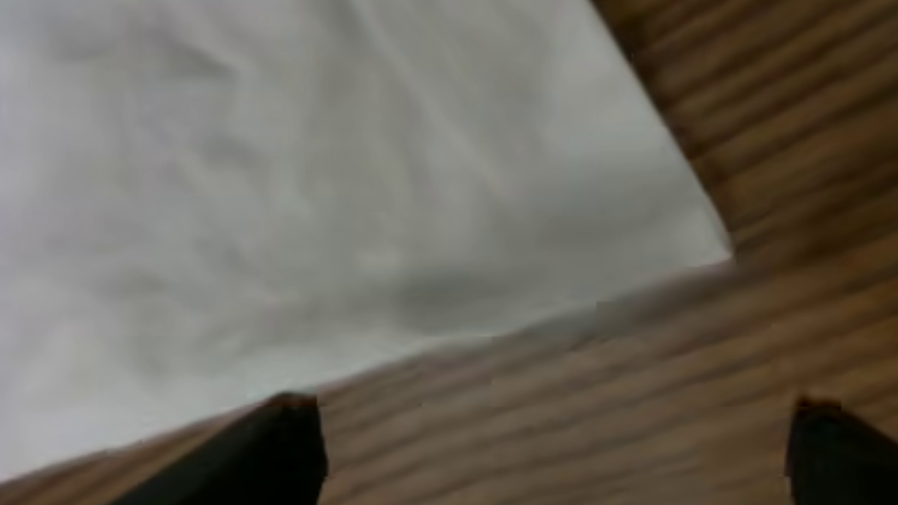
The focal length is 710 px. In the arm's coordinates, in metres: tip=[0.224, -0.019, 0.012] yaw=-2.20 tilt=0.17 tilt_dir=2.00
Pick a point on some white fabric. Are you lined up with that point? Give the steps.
White fabric: at (267, 145)
Going straight down, the gripper lands at: (566, 311)
Error right in the picture ≈ -0.043 m
Error up in the picture ≈ 0.029 m
Picture right, in the arm's axes = (cos(yaw), sin(yaw)) = (cos(-2.20), sin(-2.20)) = (-0.589, -0.808)
Picture up, in the arm's axes = (-sin(yaw), cos(yaw)) = (0.808, -0.589)
Move = error right · picture right + error up · picture up = -0.043 · (-0.589, -0.808) + 0.029 · (0.808, -0.589) = (0.049, 0.018) m
New position = tip + move = (0.224, -0.019) + (0.049, 0.018) = (0.273, -0.001) m
Distance to move = √(0.049² + 0.018²) = 0.052 m
Lined up (within 0.02 m)? 0.052 ≥ 0.02, so no
